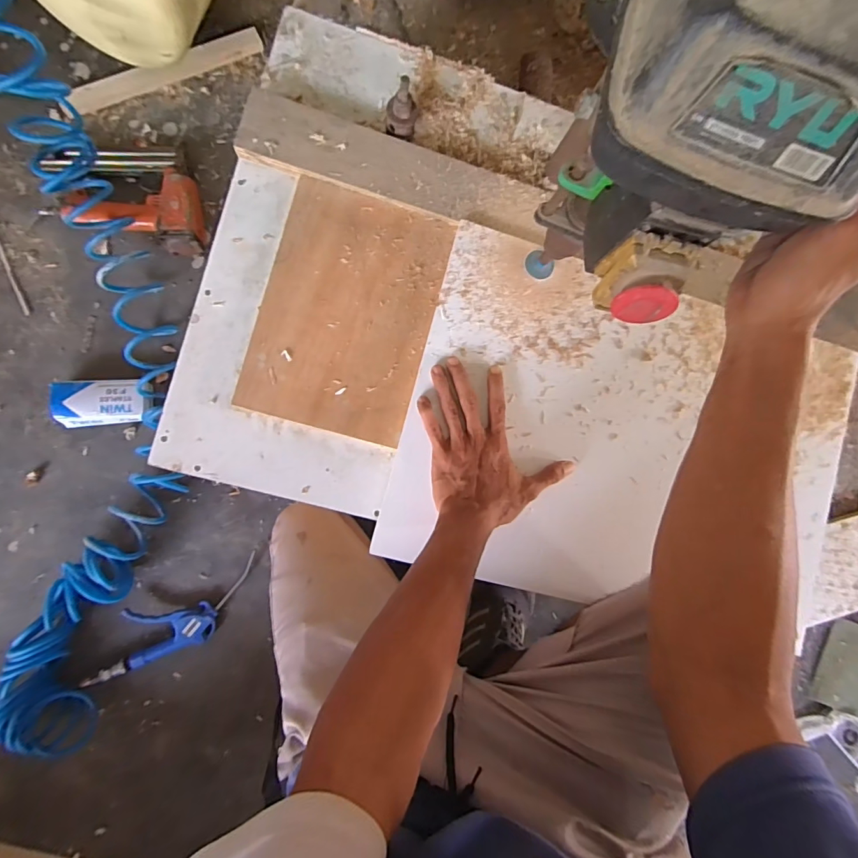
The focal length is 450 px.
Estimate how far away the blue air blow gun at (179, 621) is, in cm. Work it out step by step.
Edge pixels: (79, 686), (256, 550)
Physical span ≈ 34.6 cm
Span in pixels = sqrt((256 - 79)^2 + (686 - 550)^2) = 223 px
Distance = focal length * physical span / span in pixels = 450 * 34.6 / 223 = 69.8 cm
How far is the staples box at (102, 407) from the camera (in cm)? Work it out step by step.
Edge pixels: (48, 405), (145, 402)
Physical span ≈ 14.7 cm
Span in pixels = sqrt((145 - 48)^2 + (405 - 402)^2) = 97 px
Distance = focal length * physical span / span in pixels = 450 * 14.7 / 97 = 68.2 cm
